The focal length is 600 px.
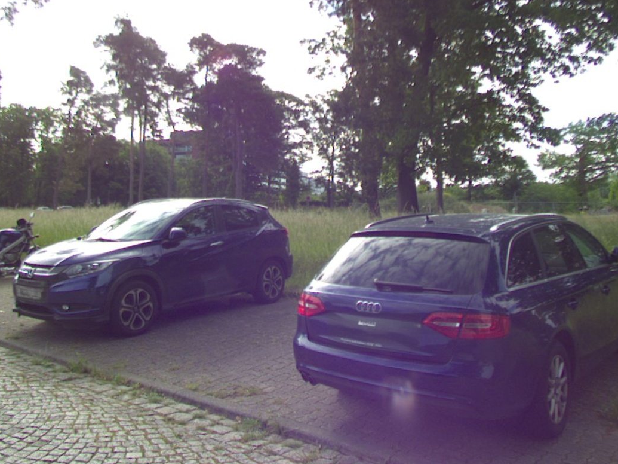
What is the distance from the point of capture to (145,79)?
2254 inches

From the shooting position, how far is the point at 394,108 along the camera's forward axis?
25.9 meters

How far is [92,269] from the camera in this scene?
6.54m

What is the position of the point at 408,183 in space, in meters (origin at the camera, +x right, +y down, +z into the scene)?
(5.58, -2.69, 34.12)

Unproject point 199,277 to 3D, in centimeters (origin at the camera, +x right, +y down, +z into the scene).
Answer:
(-143, 57, 769)

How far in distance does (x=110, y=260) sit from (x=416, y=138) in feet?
76.5

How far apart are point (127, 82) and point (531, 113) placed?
4191cm

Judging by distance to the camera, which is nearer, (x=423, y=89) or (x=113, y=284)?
(x=113, y=284)

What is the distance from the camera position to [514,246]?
4015 millimetres

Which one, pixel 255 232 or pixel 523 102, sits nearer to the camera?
pixel 255 232

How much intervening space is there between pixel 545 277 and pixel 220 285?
4.85 metres

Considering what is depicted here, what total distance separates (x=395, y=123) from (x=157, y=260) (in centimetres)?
2064

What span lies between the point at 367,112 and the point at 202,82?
4381 cm

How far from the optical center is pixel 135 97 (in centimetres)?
5583

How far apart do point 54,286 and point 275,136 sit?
191ft

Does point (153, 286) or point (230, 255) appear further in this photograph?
point (230, 255)

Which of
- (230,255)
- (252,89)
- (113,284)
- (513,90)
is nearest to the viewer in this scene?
(113,284)

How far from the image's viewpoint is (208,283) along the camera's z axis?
782 cm

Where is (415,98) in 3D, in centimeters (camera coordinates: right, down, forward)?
(595, -726, 3366)

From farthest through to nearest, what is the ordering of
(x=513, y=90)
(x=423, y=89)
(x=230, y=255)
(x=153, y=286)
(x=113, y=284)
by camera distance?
1. (x=423, y=89)
2. (x=513, y=90)
3. (x=230, y=255)
4. (x=153, y=286)
5. (x=113, y=284)

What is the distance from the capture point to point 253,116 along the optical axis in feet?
195

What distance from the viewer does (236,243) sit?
27.3ft

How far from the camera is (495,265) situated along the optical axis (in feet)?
12.6
